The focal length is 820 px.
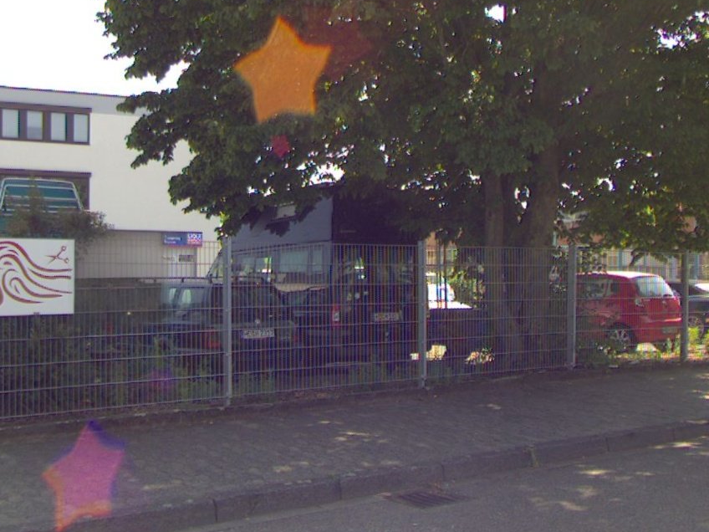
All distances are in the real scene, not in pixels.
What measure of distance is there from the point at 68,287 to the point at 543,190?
271 inches

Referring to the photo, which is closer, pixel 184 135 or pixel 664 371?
pixel 664 371

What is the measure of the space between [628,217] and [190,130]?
23.2 ft

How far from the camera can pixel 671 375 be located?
11087mm

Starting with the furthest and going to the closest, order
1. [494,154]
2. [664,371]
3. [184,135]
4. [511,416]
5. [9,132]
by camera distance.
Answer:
[9,132] → [184,135] → [664,371] → [494,154] → [511,416]

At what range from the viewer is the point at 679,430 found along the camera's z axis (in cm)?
848

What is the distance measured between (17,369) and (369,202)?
675 cm

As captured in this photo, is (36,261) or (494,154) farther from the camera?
(494,154)

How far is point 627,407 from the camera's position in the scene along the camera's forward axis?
28.9ft

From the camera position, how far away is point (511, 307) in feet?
40.6

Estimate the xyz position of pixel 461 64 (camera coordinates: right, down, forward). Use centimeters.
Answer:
(121, -225, 990)

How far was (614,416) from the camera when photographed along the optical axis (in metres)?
8.34

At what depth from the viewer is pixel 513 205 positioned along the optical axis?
1417cm

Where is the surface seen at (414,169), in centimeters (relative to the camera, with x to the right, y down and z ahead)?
(87, -143, 1298)

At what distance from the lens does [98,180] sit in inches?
1737

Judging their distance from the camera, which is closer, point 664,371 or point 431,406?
point 431,406

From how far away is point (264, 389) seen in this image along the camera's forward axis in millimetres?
8314

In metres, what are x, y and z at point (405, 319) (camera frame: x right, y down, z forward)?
(0.52, 0.57, 9.18)

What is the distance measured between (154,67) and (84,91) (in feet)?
119

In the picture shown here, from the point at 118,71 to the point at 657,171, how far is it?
25.3ft

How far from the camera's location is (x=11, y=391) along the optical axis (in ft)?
21.8

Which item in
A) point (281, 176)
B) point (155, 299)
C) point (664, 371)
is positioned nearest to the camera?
point (155, 299)

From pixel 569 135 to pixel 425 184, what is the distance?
219cm
